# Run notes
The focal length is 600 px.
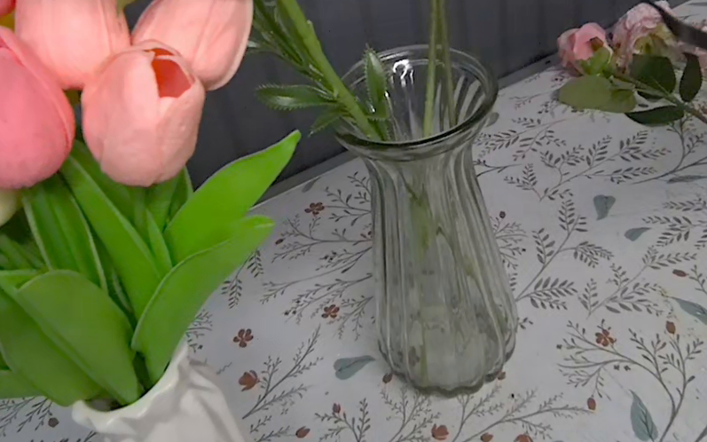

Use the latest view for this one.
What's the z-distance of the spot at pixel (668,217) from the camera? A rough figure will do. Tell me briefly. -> About 50 cm.
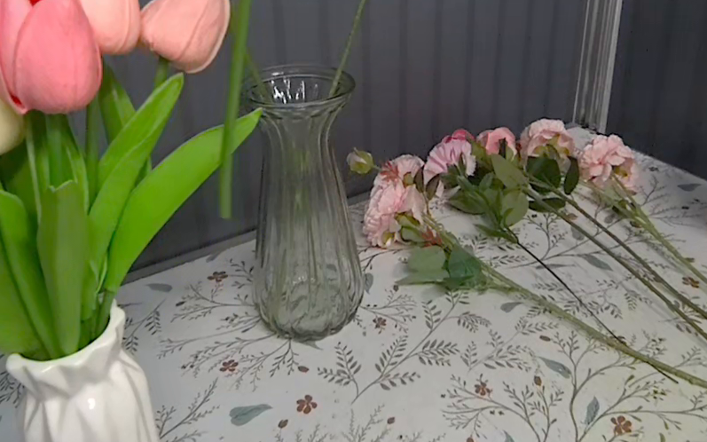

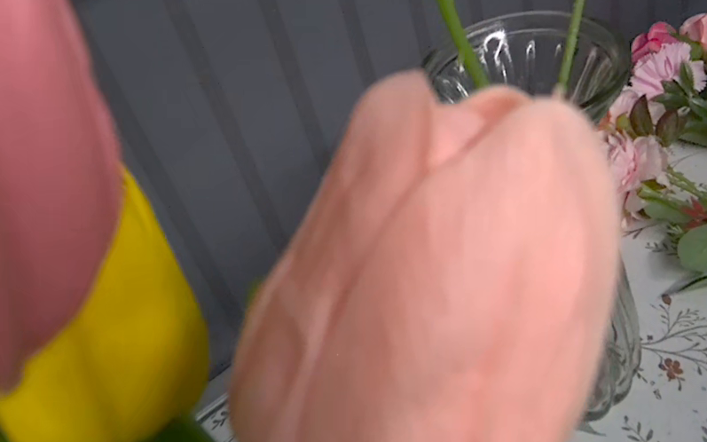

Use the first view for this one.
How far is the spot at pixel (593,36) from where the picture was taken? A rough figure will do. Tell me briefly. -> Somewhere near 63 cm.
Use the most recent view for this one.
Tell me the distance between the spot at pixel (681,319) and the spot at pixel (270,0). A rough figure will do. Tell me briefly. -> Close to 33 cm.
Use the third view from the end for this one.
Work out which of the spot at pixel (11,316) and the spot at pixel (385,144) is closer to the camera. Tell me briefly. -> the spot at pixel (11,316)
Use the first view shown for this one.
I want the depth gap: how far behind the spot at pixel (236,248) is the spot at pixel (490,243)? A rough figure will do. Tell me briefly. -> Looks like 17 cm.
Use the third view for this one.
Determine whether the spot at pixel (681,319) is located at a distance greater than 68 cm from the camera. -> No.
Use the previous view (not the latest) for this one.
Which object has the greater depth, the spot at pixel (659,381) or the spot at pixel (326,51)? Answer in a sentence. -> The spot at pixel (326,51) is the more distant one.
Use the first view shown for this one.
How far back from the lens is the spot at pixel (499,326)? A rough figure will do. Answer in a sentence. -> It's about 40 cm away.
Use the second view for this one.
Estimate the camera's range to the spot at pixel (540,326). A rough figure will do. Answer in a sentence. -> That's 56 cm.
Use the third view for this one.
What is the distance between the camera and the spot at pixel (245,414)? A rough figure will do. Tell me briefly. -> 7 cm.
